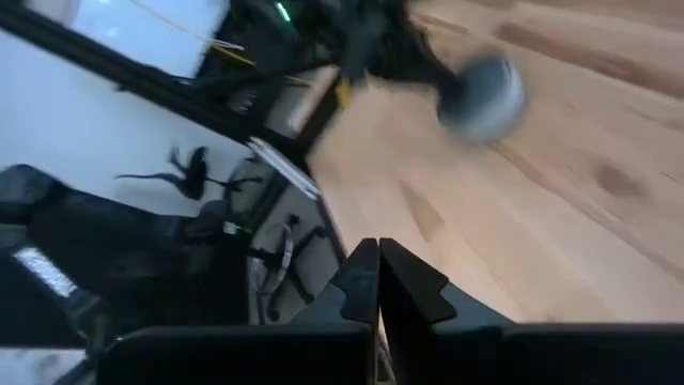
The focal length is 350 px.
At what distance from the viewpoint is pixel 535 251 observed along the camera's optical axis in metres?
0.28

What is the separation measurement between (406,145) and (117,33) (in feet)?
9.77

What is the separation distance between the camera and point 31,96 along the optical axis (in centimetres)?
266.7

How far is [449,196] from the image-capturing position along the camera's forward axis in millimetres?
365

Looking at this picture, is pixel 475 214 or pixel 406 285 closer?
pixel 406 285

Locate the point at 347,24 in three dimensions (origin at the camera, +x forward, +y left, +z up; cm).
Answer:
(35.1, 0.1, 17.3)

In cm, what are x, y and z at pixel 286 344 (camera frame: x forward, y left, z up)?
(3.5, 0.6, -1.5)

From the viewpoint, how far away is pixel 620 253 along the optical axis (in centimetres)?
23.1

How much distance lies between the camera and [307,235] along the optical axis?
2.25 metres

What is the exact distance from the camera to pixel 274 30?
12.59 inches

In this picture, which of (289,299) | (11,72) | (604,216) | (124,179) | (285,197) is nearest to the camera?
(604,216)

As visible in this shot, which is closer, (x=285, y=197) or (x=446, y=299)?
(x=446, y=299)

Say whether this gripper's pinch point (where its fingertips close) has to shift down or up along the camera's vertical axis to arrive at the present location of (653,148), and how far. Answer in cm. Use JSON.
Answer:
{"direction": "up", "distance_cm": 5.0}

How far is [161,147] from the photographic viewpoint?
3141 millimetres

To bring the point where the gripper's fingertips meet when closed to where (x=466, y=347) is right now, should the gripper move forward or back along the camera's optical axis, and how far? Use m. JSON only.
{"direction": "back", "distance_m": 0.063}

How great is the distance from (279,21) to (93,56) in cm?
35.7

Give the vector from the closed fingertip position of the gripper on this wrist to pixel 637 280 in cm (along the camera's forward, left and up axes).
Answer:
(11.0, -17.4, -3.7)

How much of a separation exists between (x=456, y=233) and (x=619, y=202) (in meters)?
0.13

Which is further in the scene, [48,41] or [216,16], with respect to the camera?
[216,16]

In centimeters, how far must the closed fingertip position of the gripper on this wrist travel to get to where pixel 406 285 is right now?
3.5

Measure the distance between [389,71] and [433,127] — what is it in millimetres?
103

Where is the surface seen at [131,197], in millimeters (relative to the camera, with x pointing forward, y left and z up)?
(3224, 2027, -29)

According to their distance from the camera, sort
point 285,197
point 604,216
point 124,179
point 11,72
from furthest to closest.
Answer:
1. point 124,179
2. point 11,72
3. point 285,197
4. point 604,216

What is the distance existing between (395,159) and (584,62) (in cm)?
22.3

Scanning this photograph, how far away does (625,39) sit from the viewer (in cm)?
27.8

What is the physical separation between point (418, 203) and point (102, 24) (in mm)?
3080

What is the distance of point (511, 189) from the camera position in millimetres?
311
